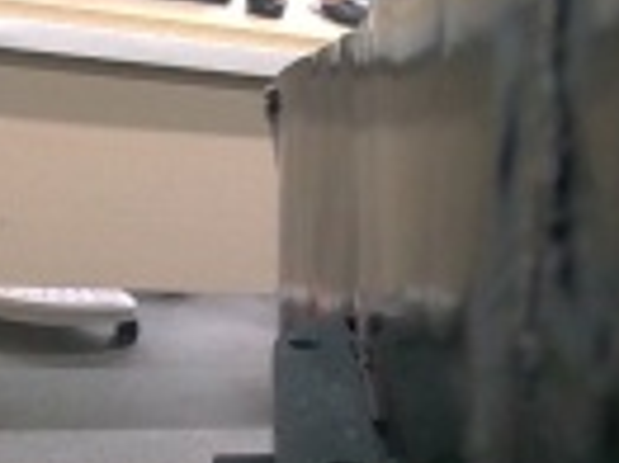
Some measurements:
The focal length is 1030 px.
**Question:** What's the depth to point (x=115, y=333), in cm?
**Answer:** about 207.1 cm

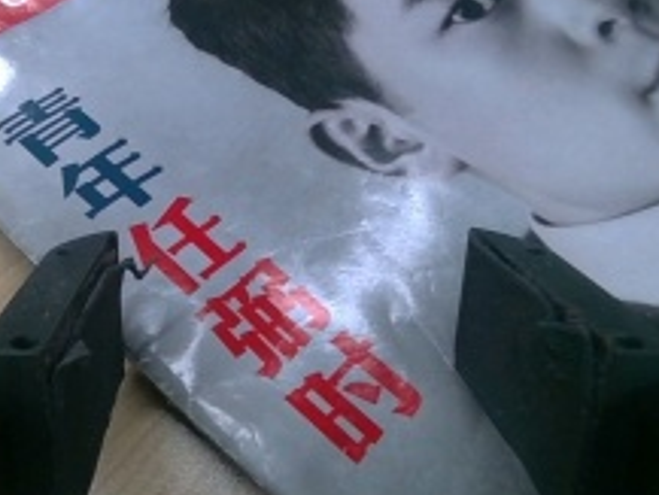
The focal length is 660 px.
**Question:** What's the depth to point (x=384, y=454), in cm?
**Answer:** about 10.1 cm

